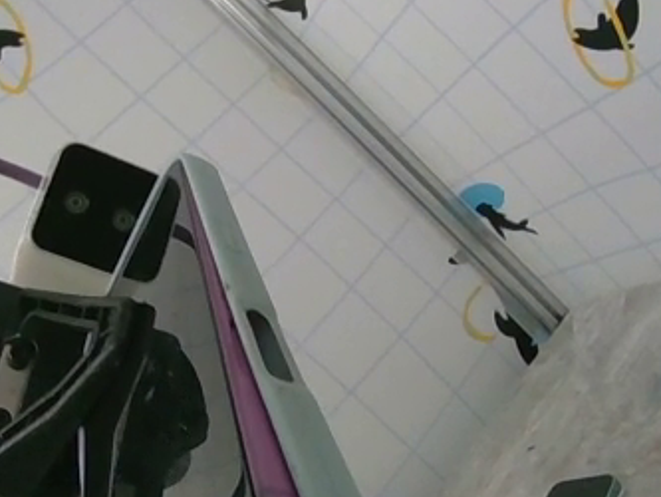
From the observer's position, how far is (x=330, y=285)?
893 millimetres

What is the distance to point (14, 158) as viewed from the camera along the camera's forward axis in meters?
0.806

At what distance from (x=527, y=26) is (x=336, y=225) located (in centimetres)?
32.3

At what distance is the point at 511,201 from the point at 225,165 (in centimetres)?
32.3

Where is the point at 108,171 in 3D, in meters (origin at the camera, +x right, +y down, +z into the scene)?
(-0.081, -0.028, 0.278)

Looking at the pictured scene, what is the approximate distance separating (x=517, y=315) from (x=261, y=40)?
0.450m

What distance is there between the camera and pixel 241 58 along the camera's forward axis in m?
0.919

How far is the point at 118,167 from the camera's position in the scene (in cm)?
28.0

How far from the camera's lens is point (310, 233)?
2.952ft

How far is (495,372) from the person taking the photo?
3.081 ft

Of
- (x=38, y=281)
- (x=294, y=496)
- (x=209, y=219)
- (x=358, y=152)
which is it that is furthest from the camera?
(x=358, y=152)

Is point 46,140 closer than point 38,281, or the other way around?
point 38,281

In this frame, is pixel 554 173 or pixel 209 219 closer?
pixel 209 219

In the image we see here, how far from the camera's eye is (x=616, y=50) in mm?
649

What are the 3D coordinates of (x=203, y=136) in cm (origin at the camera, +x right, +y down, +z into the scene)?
(-14.5, -12.7, 88.1)

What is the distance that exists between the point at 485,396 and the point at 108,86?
1.845 ft

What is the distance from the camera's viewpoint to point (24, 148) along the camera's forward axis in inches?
31.94

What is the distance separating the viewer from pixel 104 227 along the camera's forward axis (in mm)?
277

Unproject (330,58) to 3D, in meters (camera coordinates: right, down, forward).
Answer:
(-0.001, -0.219, 0.908)

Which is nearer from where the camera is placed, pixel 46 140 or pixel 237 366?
pixel 237 366

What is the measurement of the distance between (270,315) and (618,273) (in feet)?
2.508

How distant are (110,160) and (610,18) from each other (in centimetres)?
48.6

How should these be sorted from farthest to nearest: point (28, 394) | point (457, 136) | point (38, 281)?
point (457, 136), point (38, 281), point (28, 394)
